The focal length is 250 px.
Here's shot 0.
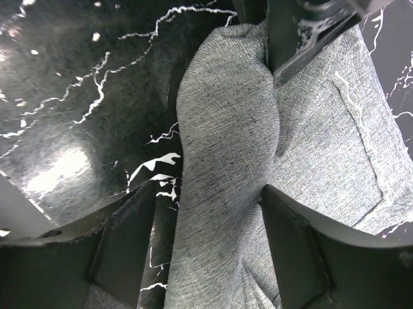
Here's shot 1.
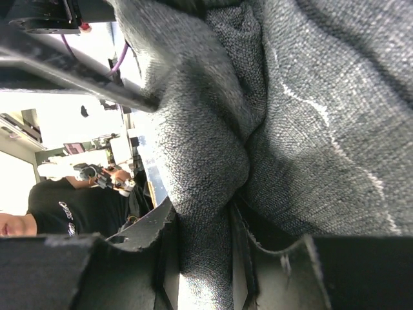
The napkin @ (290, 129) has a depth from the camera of 92 millimeters.
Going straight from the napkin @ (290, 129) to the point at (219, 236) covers 53 millimeters.
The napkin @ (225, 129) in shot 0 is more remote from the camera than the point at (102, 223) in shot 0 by 42 millimeters.
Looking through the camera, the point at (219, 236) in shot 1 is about 108 millimeters away.
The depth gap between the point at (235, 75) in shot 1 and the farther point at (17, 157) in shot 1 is 3287 millimeters.
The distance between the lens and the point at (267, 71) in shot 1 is 96 millimeters.
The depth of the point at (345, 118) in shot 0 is 187 millimeters.
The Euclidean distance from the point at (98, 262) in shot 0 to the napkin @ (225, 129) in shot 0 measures 83 millimeters.
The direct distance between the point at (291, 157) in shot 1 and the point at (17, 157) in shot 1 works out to 4208 millimeters.
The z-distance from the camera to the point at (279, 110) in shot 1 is 95 millimeters.
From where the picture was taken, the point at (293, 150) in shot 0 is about 181 millimeters away.
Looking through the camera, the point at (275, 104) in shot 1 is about 96 millimeters away.
